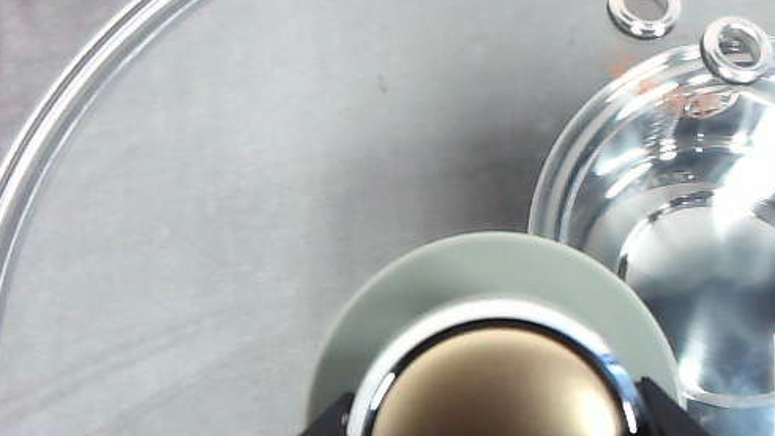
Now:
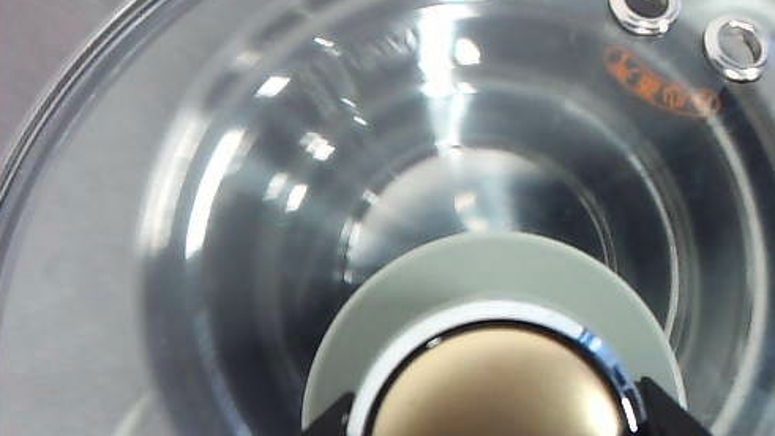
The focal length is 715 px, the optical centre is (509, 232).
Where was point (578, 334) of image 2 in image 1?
moved
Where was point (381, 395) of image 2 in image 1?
moved
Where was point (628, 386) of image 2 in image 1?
moved
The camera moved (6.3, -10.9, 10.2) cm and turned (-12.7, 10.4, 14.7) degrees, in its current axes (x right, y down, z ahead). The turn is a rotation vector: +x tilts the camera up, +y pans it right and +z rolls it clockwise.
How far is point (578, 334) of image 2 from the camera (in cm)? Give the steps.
In image 1: it moved, so can't triangulate
Depth ≈ 10.9 cm
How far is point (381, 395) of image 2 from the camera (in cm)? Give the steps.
In image 1: it moved, so can't triangulate
Depth ≈ 10.6 cm
